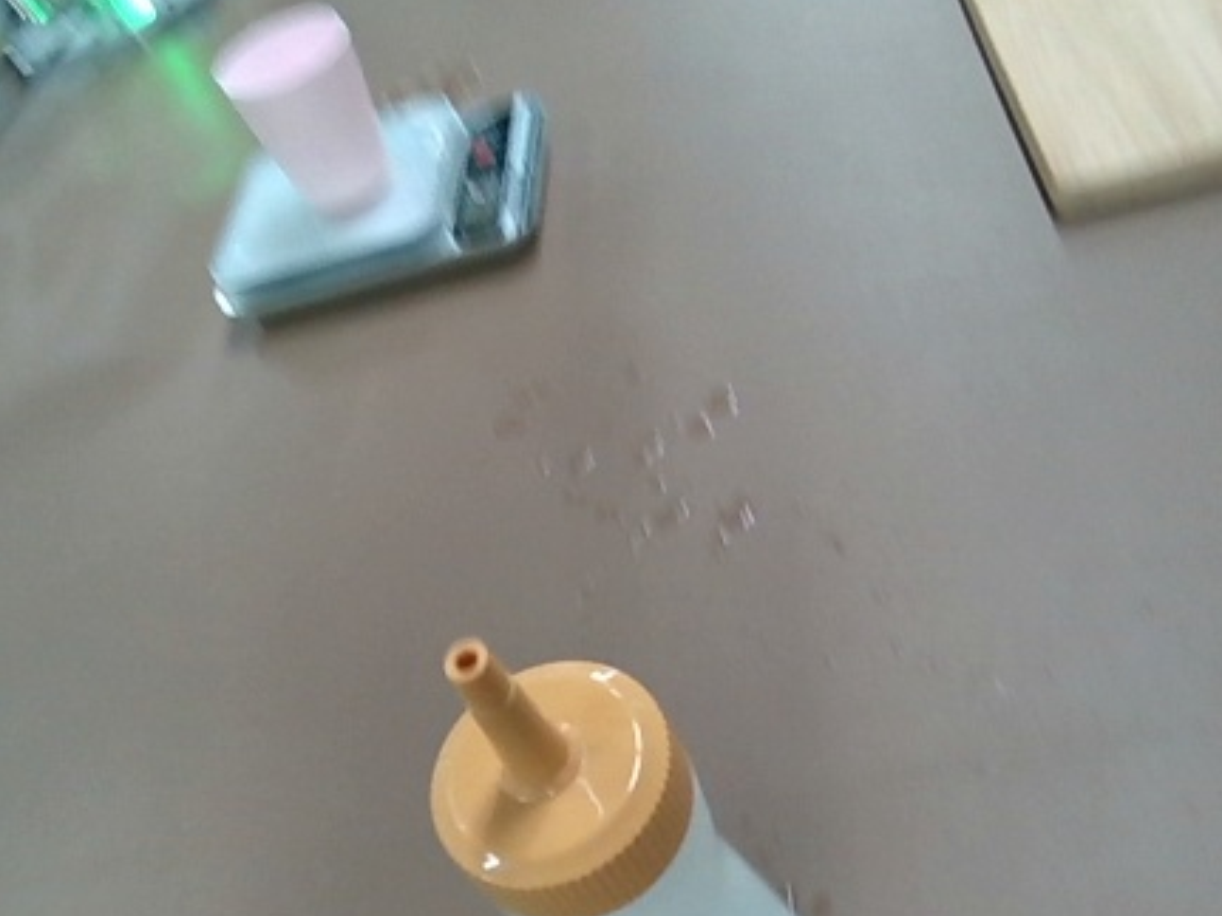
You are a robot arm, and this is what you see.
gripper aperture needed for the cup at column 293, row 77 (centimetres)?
It's about 6.7 cm across.
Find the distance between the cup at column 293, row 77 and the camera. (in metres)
0.572 m.
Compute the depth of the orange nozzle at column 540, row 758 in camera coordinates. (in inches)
About 8.4 in from the camera.
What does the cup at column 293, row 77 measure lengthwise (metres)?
About 0.119 m.
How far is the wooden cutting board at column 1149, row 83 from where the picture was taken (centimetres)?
Approximately 52.0 cm.
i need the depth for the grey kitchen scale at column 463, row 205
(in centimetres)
It's about 63.4 cm away.
